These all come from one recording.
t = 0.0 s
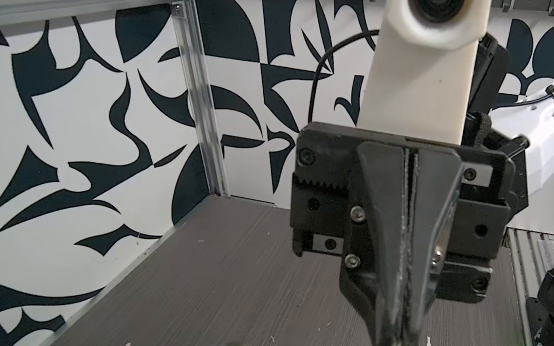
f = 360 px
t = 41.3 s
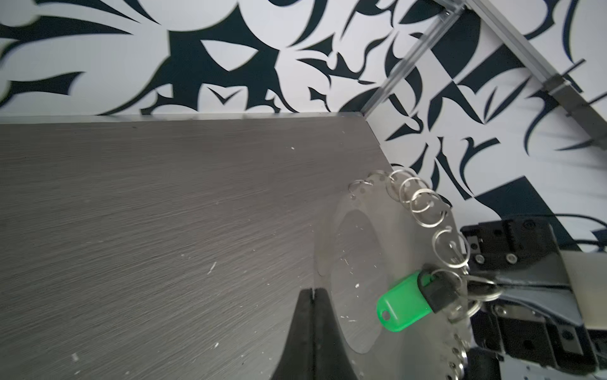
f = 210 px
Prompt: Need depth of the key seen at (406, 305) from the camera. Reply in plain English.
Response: Maybe 14.6 cm.

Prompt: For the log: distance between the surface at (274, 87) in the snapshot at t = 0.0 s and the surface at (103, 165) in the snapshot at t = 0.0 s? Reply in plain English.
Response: Best guess: 34.9 cm.

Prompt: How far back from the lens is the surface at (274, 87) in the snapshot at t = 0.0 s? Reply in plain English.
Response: That's 84.2 cm.

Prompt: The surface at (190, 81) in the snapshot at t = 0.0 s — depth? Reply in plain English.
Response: Close to 90.4 cm.

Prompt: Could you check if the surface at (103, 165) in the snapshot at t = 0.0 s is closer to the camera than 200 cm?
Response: Yes

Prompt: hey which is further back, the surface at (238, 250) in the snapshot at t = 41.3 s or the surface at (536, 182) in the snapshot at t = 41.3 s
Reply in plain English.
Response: Looks like the surface at (536, 182) in the snapshot at t = 41.3 s.

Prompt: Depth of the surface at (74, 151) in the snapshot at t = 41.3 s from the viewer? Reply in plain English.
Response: I'd say 38.5 cm.

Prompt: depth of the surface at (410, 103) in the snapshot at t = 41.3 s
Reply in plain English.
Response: I'd say 79.1 cm.

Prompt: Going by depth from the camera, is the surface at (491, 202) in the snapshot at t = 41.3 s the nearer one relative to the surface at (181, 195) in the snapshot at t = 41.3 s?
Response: No

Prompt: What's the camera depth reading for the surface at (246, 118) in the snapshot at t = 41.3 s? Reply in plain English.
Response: 61.4 cm or so.

